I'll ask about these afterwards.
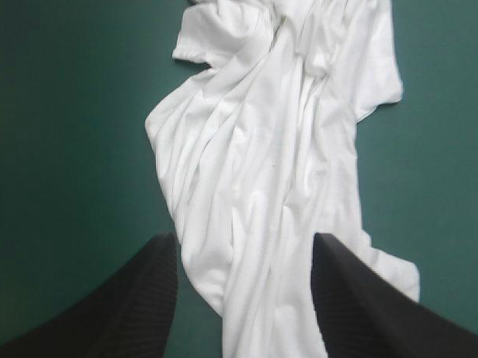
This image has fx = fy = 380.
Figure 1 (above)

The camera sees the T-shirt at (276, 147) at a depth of 39.6 cm.
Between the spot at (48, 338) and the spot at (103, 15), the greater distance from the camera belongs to the spot at (103, 15).
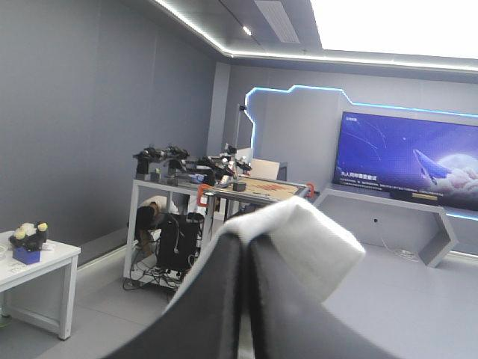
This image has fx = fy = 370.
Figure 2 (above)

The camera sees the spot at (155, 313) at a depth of 241.1 cm.
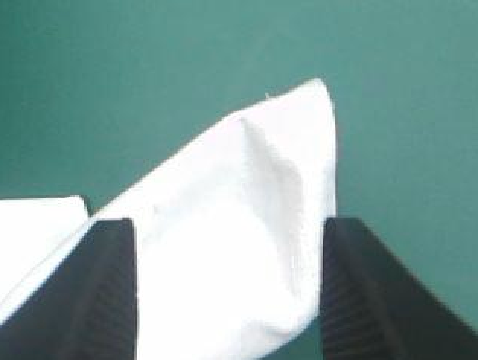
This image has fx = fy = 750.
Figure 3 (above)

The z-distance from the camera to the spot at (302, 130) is 24.7 cm.
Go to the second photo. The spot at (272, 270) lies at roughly 9.2 cm from the camera.
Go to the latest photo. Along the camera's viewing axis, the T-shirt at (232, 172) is 25.0 cm out.
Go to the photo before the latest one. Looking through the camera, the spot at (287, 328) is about 6.8 cm away.
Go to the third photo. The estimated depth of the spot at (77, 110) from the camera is 27.2 cm.
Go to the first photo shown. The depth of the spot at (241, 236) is 37.5 cm.
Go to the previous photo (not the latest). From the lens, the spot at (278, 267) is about 9.4 cm away.
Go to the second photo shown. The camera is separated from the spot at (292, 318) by 7.2 cm.
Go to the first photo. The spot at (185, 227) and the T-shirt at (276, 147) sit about 12.3 cm from each other.
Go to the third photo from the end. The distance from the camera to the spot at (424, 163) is 39.2 cm.
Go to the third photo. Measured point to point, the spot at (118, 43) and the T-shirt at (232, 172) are 6.7 cm apart.
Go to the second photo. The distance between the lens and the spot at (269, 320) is 7.1 cm.
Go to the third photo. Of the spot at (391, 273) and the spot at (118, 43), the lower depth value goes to the spot at (391, 273).
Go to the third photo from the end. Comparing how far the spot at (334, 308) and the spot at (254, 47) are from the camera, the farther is the spot at (254, 47).
